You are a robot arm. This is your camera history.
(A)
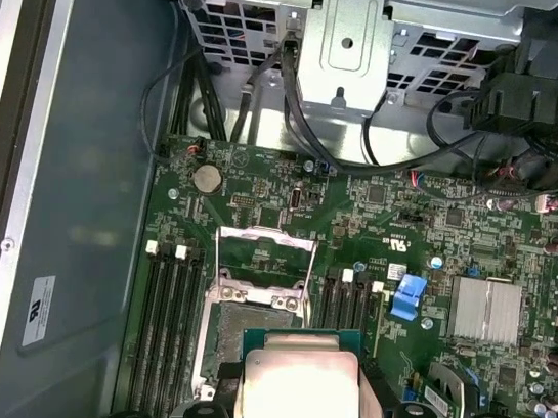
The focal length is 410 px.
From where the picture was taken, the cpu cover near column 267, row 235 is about twenty-nine centimetres away.
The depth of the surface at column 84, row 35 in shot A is seventeen centimetres.
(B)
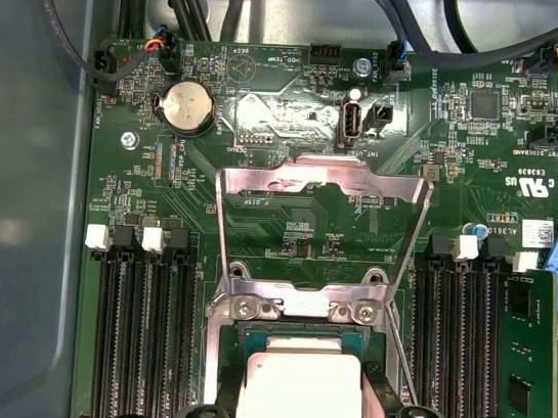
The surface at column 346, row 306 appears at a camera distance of sixteen centimetres.
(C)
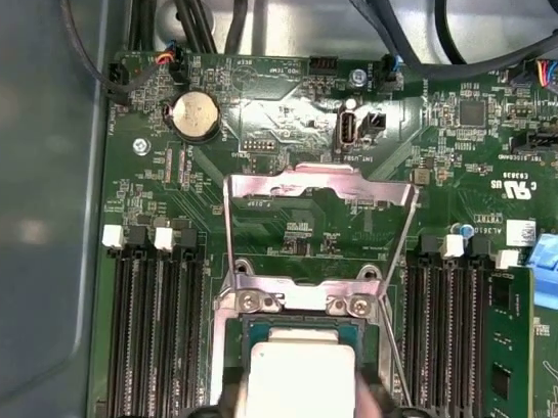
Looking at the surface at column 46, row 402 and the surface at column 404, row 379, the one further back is the surface at column 404, row 379.
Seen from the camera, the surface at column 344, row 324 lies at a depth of seventeen centimetres.
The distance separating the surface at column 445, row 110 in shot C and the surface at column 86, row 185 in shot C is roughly sixteen centimetres.
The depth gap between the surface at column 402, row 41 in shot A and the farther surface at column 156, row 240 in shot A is five centimetres.
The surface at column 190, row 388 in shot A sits twenty-eight centimetres from the camera.
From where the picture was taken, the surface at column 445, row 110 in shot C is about eighteen centimetres away.
